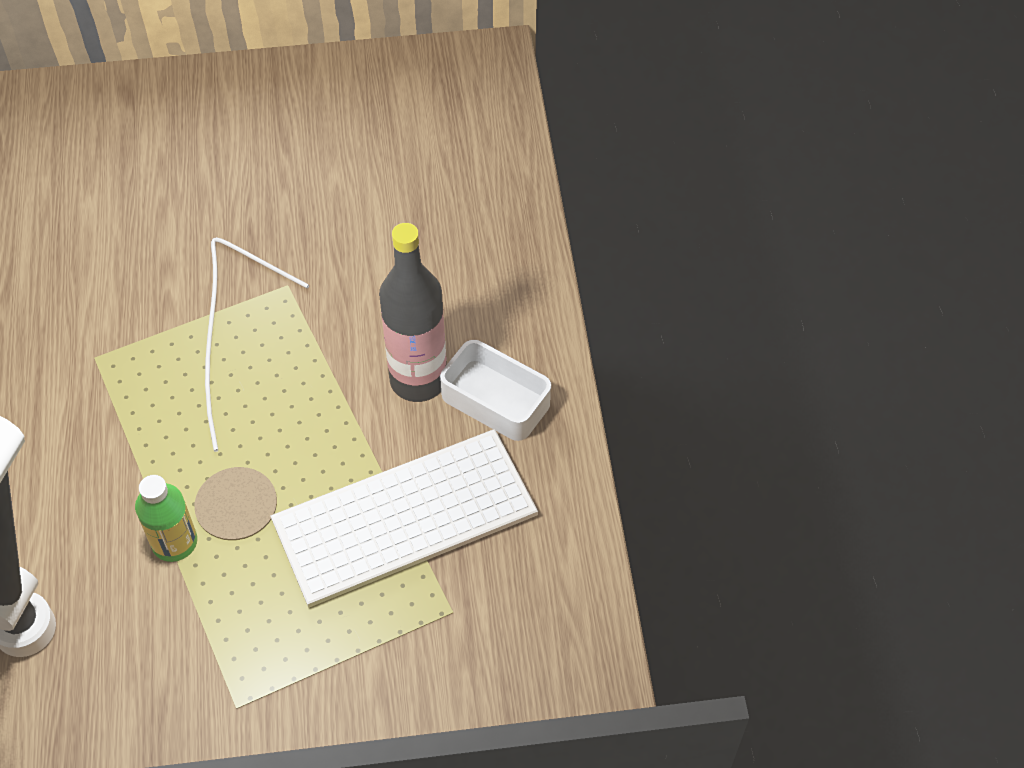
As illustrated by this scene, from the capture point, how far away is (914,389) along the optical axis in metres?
3.073

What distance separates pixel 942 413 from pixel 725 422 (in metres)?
0.438

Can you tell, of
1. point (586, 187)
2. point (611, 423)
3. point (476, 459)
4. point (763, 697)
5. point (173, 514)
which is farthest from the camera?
point (586, 187)

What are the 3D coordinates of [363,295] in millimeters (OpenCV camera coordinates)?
(-202, -120, 2056)

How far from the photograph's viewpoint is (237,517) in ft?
6.112

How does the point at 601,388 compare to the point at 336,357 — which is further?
the point at 601,388

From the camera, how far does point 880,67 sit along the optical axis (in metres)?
3.566

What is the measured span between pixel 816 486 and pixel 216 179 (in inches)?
54.10

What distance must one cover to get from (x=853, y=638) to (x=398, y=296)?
4.489ft

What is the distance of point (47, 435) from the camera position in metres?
1.934

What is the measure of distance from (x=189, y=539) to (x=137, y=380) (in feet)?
0.882

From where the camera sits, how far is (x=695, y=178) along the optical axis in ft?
11.084

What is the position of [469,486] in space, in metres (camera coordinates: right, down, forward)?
(-0.053, 0.127, 1.876)

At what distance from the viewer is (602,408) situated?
304.7 cm

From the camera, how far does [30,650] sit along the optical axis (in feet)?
5.765

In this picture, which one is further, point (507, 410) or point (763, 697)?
point (763, 697)

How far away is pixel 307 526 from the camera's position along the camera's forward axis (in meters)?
1.842

